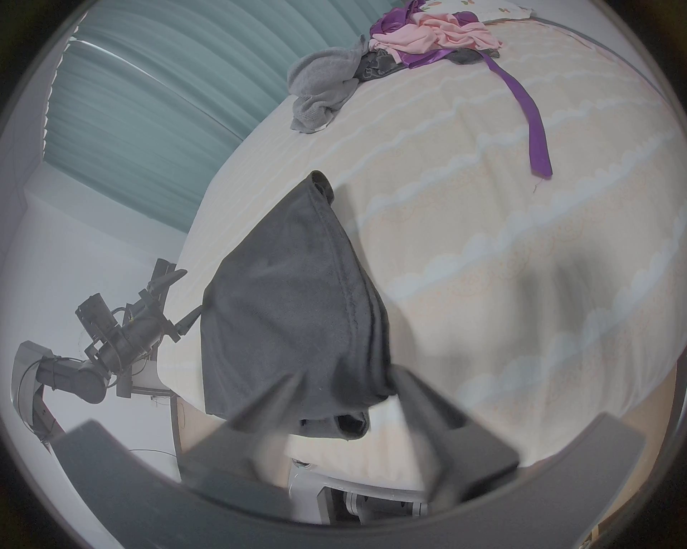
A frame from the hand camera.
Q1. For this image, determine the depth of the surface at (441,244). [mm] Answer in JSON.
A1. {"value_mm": 115}

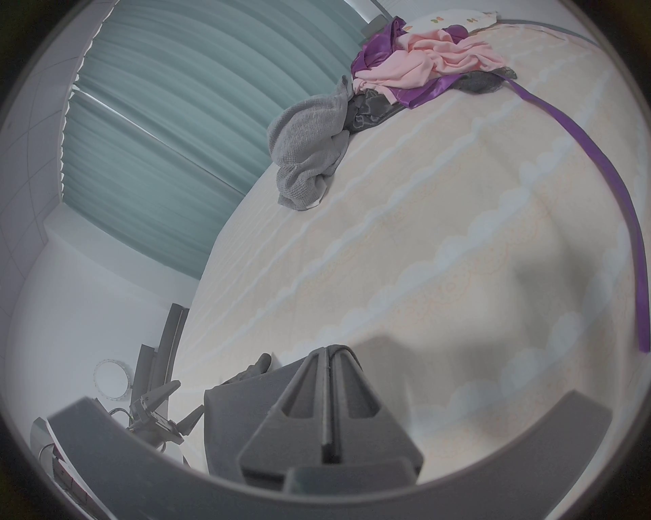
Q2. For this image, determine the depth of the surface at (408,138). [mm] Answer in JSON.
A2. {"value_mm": 172}

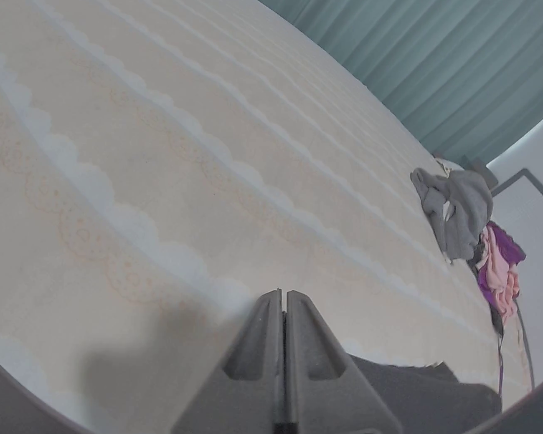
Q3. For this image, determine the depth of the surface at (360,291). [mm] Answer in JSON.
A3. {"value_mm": 151}

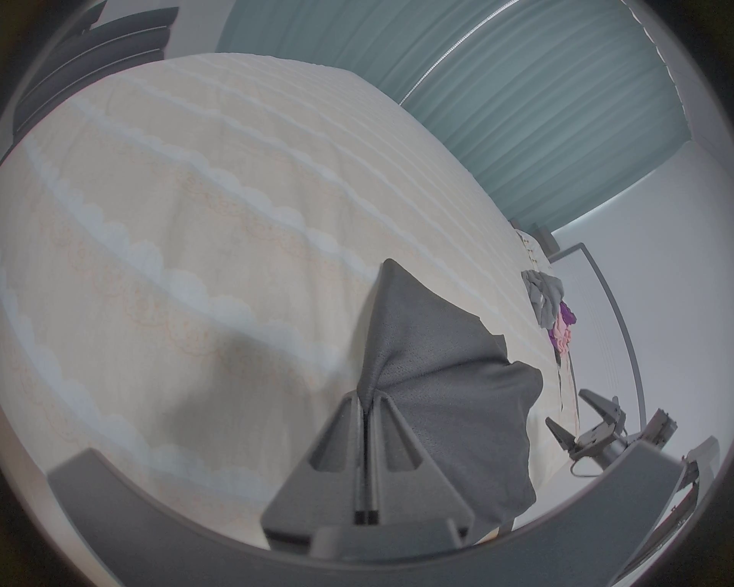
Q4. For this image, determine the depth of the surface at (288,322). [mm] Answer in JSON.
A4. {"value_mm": 104}

